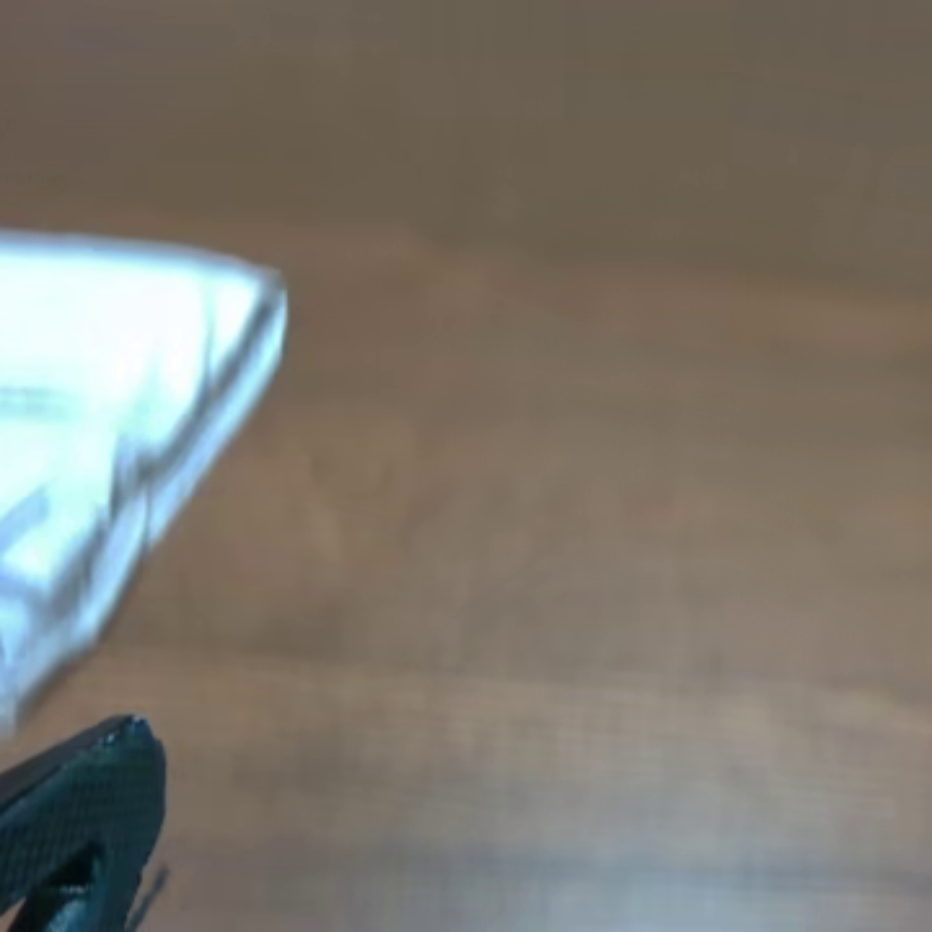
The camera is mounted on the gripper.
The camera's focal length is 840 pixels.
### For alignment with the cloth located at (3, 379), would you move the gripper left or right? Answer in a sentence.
Measured against the claw, the cloth located at (3, 379) lies left.

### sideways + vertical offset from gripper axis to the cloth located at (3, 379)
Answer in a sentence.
The in-plane displacement from the gripper axis to the cloth located at (3, 379) amounts to 25.7 cm to the left and 5.8 cm down.

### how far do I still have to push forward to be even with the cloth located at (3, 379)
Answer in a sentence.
Along the tool axis, the cloth located at (3, 379) sits beyond the tool tip by 28.7 cm.

